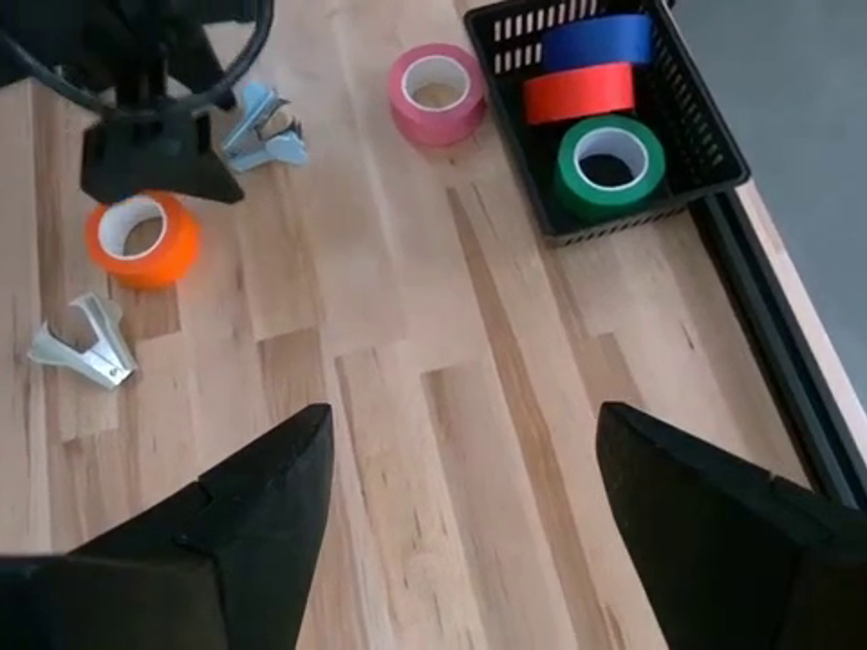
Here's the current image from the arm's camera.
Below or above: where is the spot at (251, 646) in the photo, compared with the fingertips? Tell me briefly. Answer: The spot at (251, 646) appears below the fingertips in the photo.
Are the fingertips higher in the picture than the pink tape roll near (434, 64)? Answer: No.
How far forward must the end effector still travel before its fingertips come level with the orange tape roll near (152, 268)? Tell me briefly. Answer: Approximately 240 millimetres.
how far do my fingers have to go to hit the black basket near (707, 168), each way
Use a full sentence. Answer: The black basket is 151 millimetres right, 24 millimetres up and 240 millimetres forward.
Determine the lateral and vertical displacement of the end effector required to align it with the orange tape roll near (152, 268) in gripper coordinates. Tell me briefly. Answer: You'd move 169 millimetres left and 34 millimetres down.
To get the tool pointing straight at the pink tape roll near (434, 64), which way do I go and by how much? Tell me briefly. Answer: Jog 0 millimetres left and 82 millimetres up.
